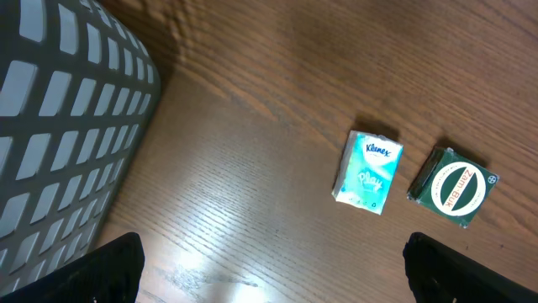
<question>If you want to line up with the dark green box at (452, 185), is it a left or a right move?
(A) right
(B) left</question>
<answer>(A) right</answer>
<question>tool tip to the small teal packet at (372, 152), distance please
(A) 0.21 m
(B) 0.13 m
(C) 0.08 m
(D) 0.05 m</question>
<answer>(A) 0.21 m</answer>
